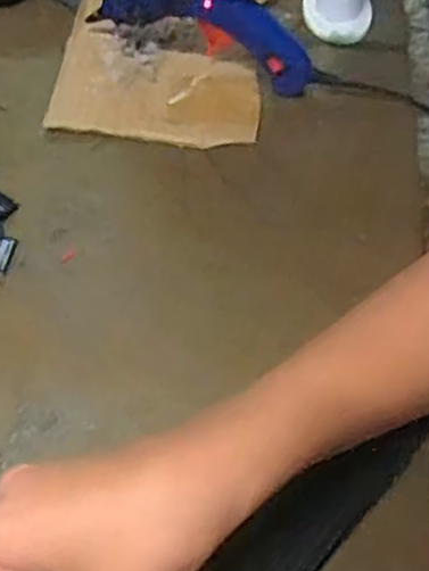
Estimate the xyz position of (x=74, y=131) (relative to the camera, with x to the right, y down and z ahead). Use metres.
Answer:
(-0.085, -0.093, 0.475)

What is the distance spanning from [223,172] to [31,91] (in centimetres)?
13.9

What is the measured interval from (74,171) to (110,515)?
0.250 metres

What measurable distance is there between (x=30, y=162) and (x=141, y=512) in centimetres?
26.4

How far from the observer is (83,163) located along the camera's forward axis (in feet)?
1.517

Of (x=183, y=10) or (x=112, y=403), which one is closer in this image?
(x=112, y=403)

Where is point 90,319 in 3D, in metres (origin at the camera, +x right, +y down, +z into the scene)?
(-0.064, 0.018, 0.396)

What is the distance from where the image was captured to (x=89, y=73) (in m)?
0.498

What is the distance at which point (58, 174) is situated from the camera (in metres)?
0.458

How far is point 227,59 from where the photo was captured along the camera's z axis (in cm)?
51.2

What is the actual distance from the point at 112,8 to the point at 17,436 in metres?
0.281

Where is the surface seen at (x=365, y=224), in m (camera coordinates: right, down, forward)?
(0.086, -0.034, 0.439)

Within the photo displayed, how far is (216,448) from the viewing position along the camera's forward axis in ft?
0.890

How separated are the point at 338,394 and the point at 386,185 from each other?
0.654 feet

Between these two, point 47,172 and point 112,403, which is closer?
point 112,403

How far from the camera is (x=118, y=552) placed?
260 millimetres

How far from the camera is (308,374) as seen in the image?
0.945 ft

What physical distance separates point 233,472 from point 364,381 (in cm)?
6.2

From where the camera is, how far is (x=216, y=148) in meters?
0.470

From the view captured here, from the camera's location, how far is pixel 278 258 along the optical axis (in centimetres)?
43.1
